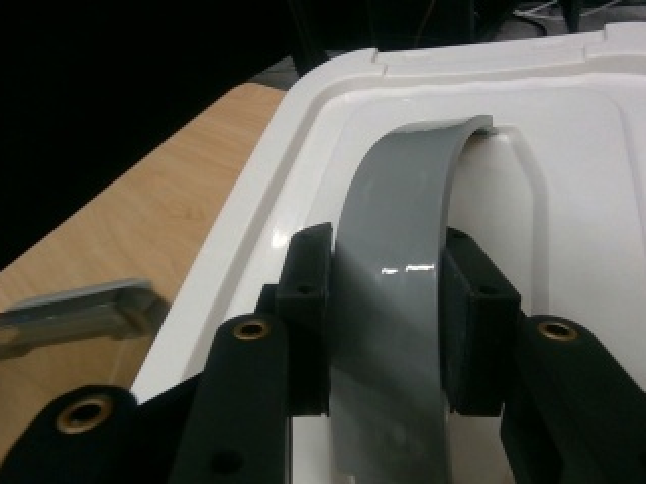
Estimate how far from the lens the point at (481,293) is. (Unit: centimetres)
7.4 cm from the camera.
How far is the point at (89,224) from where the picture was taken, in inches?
I'd say 18.4 in.
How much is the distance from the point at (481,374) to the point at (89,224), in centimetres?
Best guess: 48.0 cm.
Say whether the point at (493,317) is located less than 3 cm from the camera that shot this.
No.
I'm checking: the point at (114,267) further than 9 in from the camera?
Yes.
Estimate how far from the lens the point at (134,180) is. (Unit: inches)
The depth is 19.7 in.
